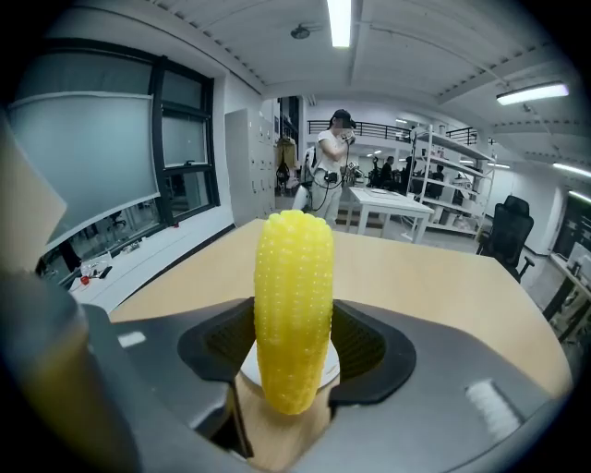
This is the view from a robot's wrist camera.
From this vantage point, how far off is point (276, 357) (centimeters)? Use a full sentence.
The range from the camera to point (276, 357) is 7.3 centimeters.
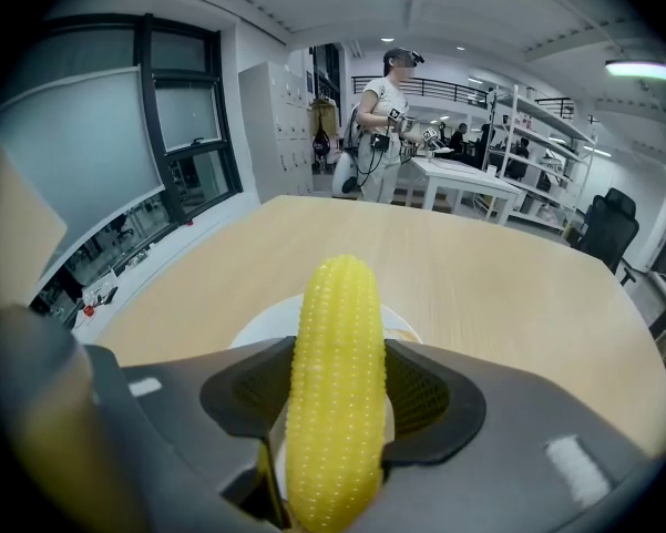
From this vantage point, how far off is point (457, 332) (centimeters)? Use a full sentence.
The range from the camera to point (457, 332) is 12.5 centimeters.
